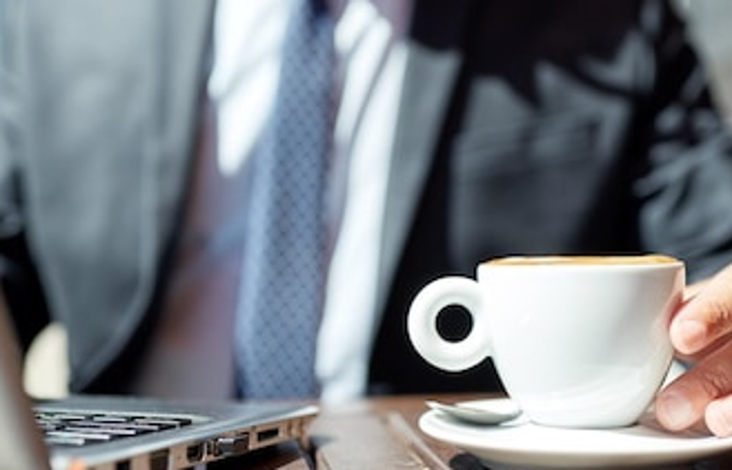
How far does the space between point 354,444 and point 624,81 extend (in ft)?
2.53

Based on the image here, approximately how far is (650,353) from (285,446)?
214 millimetres

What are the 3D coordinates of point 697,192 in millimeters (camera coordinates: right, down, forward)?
(355, -45, 1218)

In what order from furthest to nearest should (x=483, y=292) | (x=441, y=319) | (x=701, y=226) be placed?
(x=441, y=319) → (x=701, y=226) → (x=483, y=292)

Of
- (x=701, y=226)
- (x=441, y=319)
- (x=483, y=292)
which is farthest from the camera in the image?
(x=441, y=319)

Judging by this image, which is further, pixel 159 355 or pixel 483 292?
pixel 159 355

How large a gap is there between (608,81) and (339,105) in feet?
1.02

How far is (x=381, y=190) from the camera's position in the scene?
4.20ft

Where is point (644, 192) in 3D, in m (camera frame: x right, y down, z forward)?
(0.32, -0.05, 1.30)

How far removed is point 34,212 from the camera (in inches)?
51.9

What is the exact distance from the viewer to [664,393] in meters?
0.60

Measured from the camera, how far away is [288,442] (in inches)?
26.1

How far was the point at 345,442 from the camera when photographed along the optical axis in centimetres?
67

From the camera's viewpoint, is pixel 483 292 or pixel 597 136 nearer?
pixel 483 292

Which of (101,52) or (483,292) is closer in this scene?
(483,292)

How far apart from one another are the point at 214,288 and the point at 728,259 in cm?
56

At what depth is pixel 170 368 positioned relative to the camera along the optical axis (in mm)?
1264

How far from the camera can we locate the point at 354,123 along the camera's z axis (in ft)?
4.30

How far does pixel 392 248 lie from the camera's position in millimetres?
1177

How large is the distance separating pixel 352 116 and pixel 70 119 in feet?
1.12

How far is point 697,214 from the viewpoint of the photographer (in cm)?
120

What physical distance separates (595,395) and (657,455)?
0.08 m

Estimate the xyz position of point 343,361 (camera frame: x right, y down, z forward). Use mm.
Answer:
(-25, 141, 1241)
